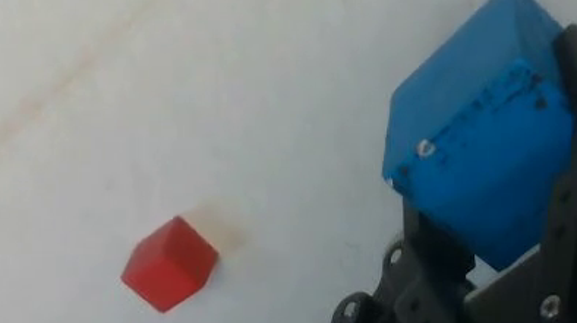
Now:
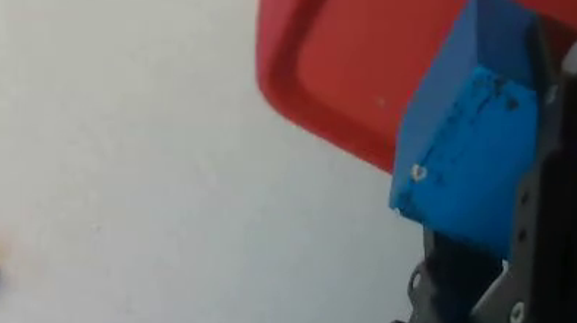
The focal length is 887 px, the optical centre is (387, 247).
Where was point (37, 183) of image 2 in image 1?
[317, 183]
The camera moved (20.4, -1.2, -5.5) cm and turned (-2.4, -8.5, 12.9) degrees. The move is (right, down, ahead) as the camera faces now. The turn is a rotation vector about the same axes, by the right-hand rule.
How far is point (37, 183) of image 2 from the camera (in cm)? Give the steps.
Same point in image 1: (317, 183)
Lens distortion: small
Corrected for the turn = (317, 183) rotated by (2.4, 8.5, -12.9) degrees = (431, 148)
Shift in x = 431 - 37 = 394 px
Pixels from centre = 431 - 387 = 44 px
Depth = (focal length * move right - pixels from centre * move ahead) / shift = (887 * 20.4 - 44 * (-5.5)) / 394 = (18094.8 - (-242)) / 394 = 18336.8 / 394 = 46.5 cm
